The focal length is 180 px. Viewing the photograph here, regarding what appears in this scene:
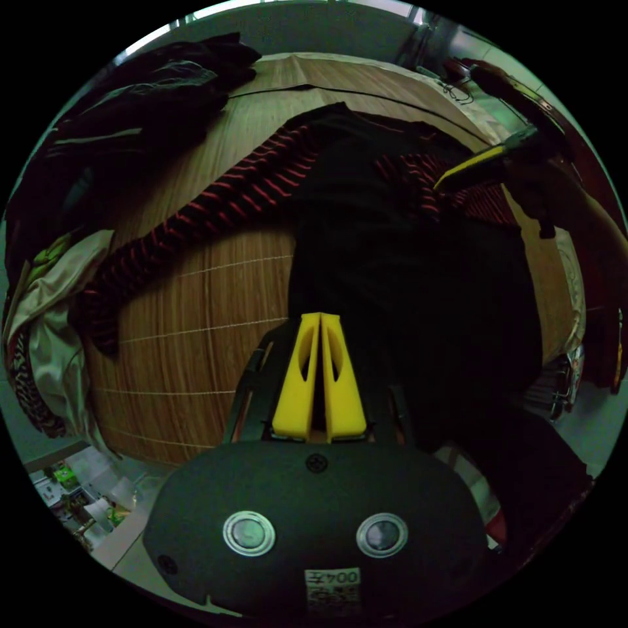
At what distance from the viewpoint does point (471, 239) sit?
253 mm

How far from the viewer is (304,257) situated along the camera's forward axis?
0.22 meters

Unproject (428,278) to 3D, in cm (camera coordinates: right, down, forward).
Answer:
(16.4, -6.0, 23.5)

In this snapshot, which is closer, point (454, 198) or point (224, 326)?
point (224, 326)

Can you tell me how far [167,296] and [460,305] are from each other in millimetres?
439

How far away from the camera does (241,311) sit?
216 millimetres

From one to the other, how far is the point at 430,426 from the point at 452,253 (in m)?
0.28

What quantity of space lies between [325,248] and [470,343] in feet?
0.88

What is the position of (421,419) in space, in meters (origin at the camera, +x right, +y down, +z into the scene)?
(0.152, 0.143, 0.216)

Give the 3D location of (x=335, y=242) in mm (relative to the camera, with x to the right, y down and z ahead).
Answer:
(26, -100, 226)

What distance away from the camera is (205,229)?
8.24 inches

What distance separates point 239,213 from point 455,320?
348mm

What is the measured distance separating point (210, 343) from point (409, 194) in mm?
378

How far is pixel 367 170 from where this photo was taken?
0.789ft

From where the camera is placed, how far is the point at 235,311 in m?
0.22

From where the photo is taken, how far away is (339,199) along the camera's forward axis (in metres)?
0.23

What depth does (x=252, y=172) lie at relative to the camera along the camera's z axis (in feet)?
0.68

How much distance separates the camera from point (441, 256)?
24.1 centimetres

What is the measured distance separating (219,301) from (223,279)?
0.097 ft

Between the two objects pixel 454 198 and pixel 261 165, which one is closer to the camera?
pixel 261 165
